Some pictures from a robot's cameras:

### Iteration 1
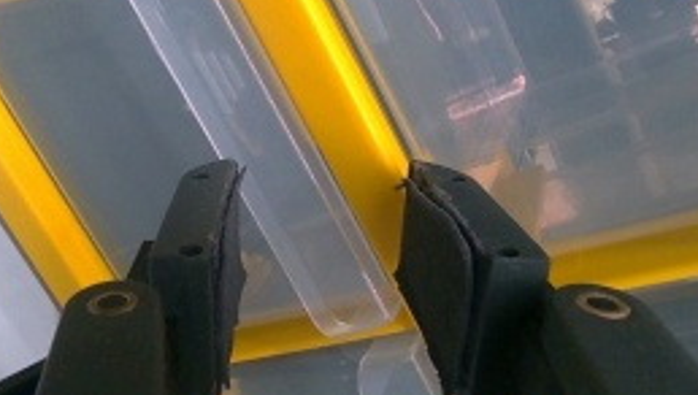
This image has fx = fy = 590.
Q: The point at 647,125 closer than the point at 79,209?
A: yes

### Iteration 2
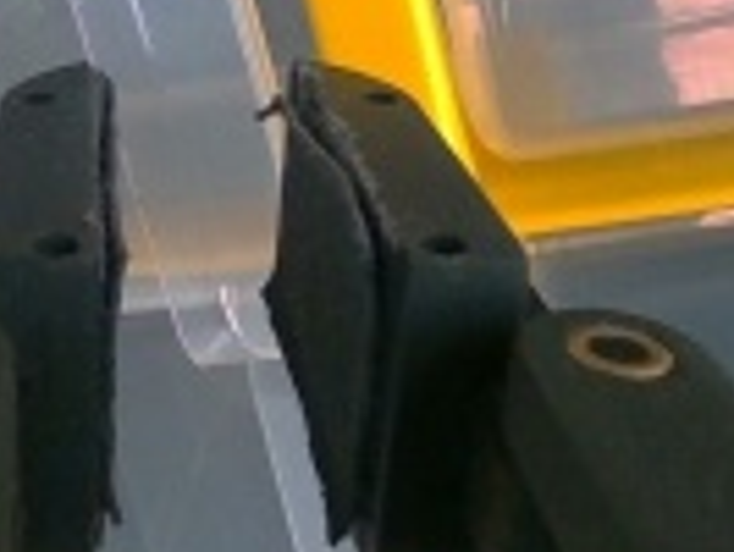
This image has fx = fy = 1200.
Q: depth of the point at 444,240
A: roughly 0.079 meters
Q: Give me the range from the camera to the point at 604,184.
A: roughly 0.115 meters
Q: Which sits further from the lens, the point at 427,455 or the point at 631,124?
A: the point at 631,124
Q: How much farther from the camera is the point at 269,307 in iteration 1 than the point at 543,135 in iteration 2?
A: 0.021 meters

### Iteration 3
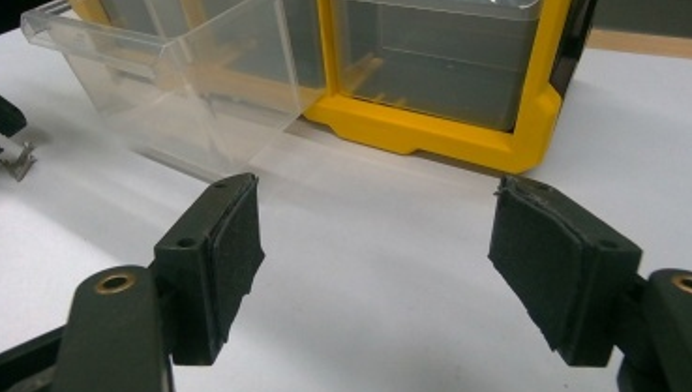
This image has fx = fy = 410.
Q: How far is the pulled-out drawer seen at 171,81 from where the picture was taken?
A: roughly 0.186 meters
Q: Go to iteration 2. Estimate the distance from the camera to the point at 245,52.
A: roughly 0.102 meters

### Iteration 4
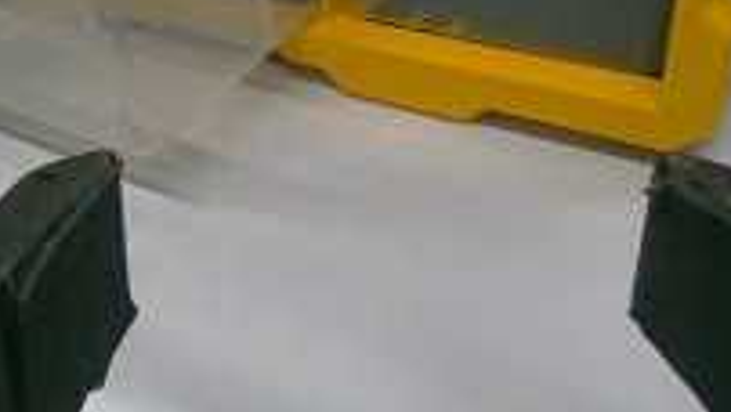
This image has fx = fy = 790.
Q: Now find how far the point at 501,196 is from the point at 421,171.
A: roughly 0.028 meters
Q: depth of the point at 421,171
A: roughly 0.258 meters

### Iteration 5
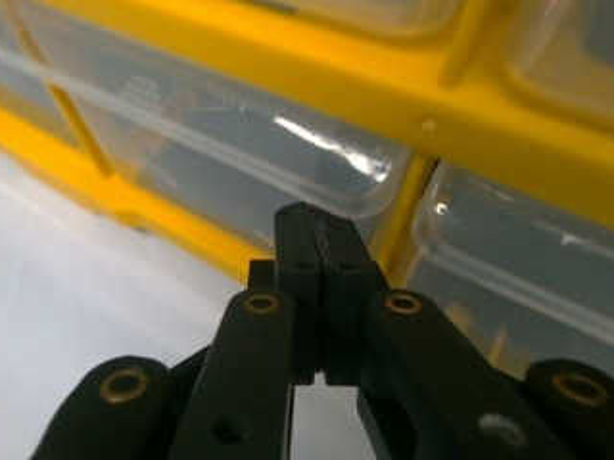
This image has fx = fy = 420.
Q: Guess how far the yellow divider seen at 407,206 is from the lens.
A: roughly 0.083 meters
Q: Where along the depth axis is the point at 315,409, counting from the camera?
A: roughly 0.150 meters
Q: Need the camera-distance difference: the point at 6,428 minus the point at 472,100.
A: roughly 0.081 meters
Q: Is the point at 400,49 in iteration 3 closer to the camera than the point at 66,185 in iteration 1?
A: no
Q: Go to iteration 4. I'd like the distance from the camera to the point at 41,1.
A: roughly 0.209 meters
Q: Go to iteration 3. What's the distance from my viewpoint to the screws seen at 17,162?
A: roughly 0.288 meters
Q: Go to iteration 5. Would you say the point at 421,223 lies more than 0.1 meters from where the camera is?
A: no
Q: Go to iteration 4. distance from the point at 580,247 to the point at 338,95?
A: roughly 0.111 meters
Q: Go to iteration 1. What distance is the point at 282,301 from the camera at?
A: roughly 0.136 meters
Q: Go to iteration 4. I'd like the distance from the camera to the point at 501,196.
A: roughly 0.247 meters
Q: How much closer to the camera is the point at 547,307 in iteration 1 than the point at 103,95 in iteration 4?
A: 0.153 meters
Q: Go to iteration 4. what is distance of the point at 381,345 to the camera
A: roughly 0.206 meters
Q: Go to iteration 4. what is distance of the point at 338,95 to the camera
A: roughly 0.294 meters
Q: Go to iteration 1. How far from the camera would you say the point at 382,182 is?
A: roughly 0.111 meters
